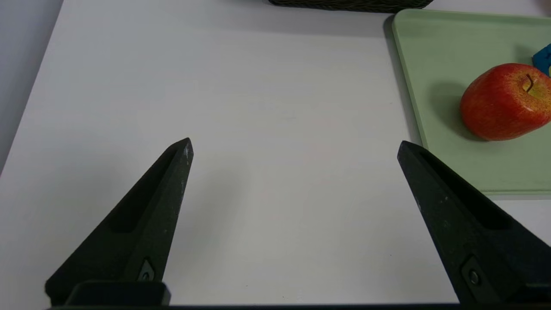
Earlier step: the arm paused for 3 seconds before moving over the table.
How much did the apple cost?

Can't tell from the photo.

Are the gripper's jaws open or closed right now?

The gripper is open, with a wide gap between its two fingers.

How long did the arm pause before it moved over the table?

3 seconds

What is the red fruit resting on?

It is resting on a light green tray or board.

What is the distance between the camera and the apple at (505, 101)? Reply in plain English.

The depth is 26.7 cm.

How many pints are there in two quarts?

Four pints

